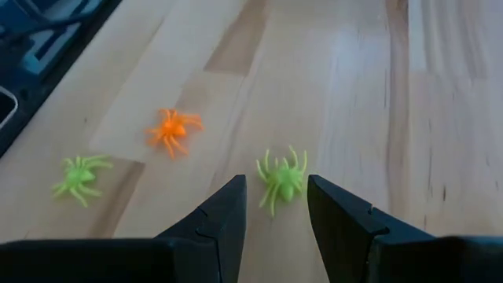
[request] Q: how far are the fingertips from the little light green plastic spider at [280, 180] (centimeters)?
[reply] 1.6 cm
